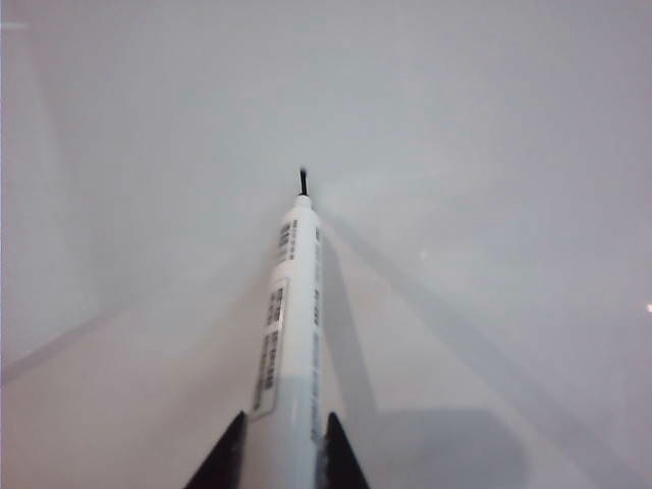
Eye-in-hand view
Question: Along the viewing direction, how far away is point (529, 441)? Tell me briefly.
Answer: It's 17.9 centimetres away.

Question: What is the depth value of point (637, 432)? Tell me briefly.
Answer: It's about 16.6 centimetres away.

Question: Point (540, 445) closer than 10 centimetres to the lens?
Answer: No

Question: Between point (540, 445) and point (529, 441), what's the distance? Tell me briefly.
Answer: Estimated: 0.4 centimetres.

